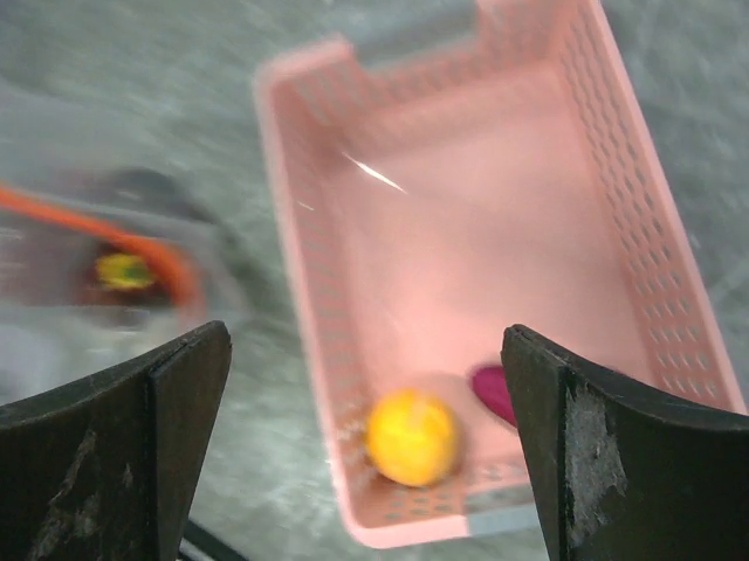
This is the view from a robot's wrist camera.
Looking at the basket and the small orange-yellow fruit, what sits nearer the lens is the small orange-yellow fruit.
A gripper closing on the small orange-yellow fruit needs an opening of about 2.2 inches.
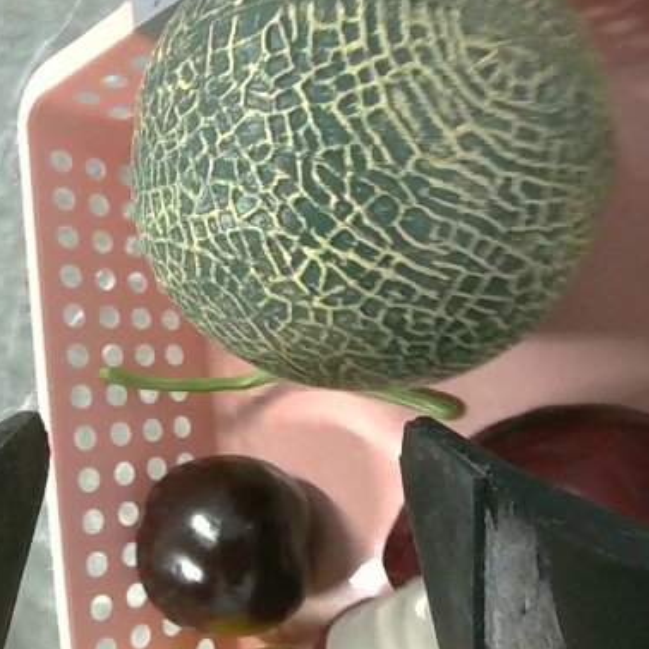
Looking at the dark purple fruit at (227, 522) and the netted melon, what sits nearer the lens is the netted melon.
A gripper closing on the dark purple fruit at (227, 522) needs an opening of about 2.3 inches.
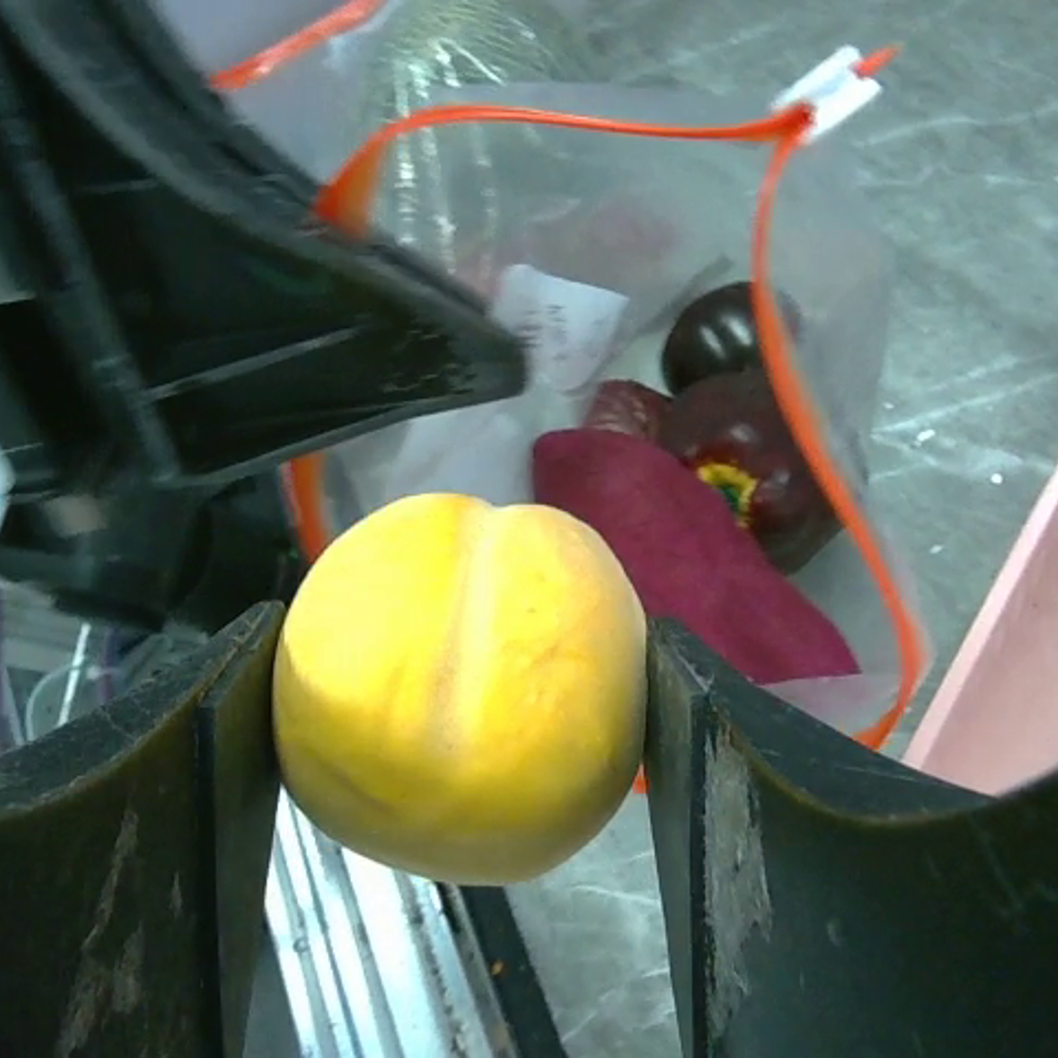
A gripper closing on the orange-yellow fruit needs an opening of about 2.0 inches.
